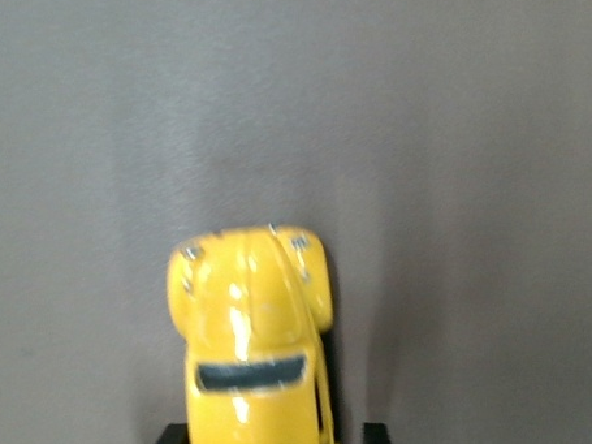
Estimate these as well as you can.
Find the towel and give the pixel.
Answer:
I can't tell, because I don't see any towel.
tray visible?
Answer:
Nope
